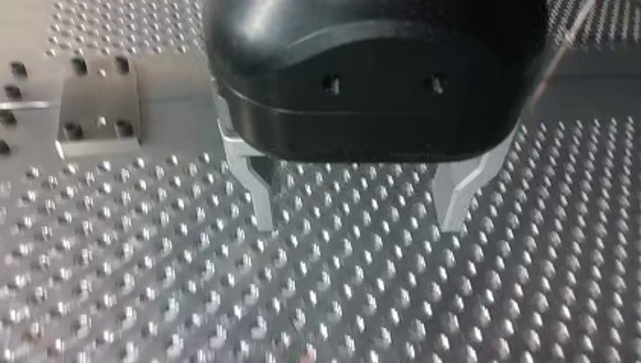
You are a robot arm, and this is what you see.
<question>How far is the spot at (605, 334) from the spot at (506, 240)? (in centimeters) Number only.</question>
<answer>7</answer>
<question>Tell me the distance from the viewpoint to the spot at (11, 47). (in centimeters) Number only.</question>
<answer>37</answer>
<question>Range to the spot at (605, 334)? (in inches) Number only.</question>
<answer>10</answer>
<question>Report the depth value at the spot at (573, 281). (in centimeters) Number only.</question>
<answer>28</answer>
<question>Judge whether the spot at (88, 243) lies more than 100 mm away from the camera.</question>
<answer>Yes</answer>
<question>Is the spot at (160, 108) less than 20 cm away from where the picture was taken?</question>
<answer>No</answer>
